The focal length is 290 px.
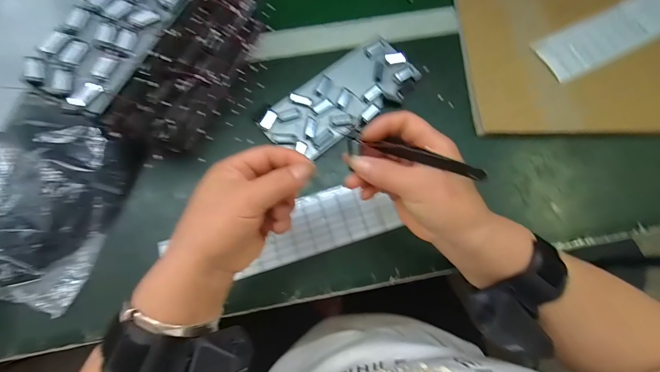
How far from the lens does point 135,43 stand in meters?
0.25

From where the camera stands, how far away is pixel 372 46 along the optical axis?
37.3 centimetres

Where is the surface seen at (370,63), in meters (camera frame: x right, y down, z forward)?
(0.051, -0.153, 0.369)

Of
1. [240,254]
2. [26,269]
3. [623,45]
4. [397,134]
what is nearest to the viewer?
[240,254]

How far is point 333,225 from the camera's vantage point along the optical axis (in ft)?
1.04

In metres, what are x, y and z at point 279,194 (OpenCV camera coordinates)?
(-0.037, 0.006, 0.214)

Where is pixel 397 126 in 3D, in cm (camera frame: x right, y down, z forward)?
(5.5, -4.9, 23.9)

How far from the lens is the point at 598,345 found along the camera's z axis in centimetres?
23.0

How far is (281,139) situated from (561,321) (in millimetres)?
312

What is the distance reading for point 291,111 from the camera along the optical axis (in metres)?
0.35

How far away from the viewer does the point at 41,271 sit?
29.5 cm

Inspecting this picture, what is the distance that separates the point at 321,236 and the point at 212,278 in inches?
5.14

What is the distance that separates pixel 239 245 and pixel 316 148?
159 mm

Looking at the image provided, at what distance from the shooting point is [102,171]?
0.31 metres

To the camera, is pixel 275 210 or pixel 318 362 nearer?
pixel 275 210

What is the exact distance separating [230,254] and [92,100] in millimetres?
171

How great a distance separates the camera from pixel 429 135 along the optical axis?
232 mm

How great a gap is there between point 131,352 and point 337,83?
316 millimetres

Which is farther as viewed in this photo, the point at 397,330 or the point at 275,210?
the point at 397,330

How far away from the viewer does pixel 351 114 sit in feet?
1.13

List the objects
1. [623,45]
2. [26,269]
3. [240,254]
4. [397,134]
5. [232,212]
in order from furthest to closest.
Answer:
[623,45]
[26,269]
[397,134]
[240,254]
[232,212]

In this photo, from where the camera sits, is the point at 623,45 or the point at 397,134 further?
the point at 623,45

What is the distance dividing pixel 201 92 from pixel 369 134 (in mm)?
209
